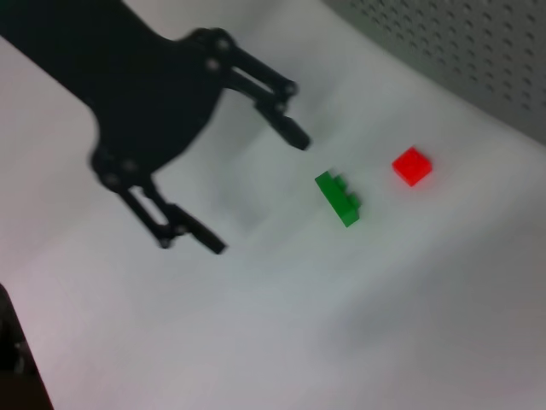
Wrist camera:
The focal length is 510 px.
measured depth of the spot at (190, 363)	311 millimetres.
depth at the spot at (13, 225)	418 millimetres.
the spot at (445, 86) z-depth	303 millimetres.
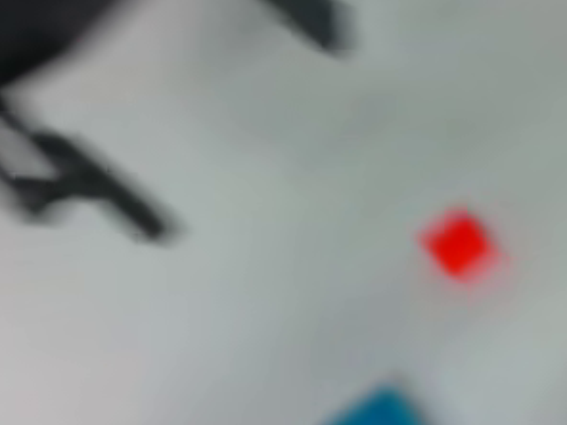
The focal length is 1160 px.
measured depth of the spot at (405, 108)	387 millimetres.
depth at the spot at (257, 267)	388 millimetres.
the spot at (159, 303) z-depth	401 millimetres.
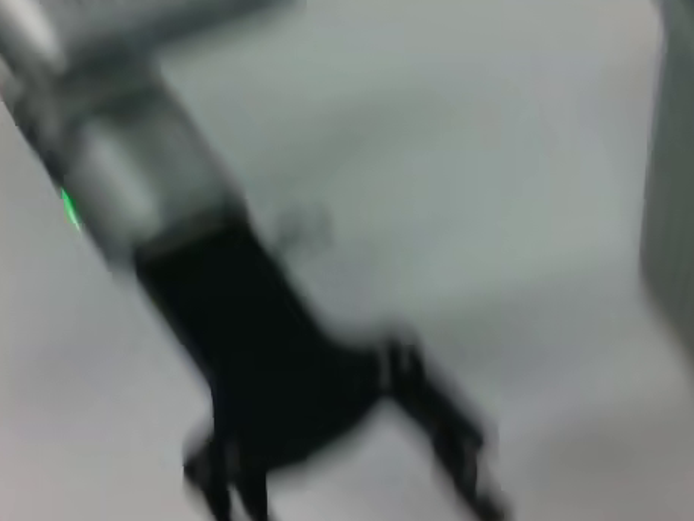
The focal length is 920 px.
measured depth of the spot at (73, 366)	504 millimetres.
depth at the spot at (456, 107)	594 millimetres.
the spot at (465, 339) z-depth	477 millimetres.
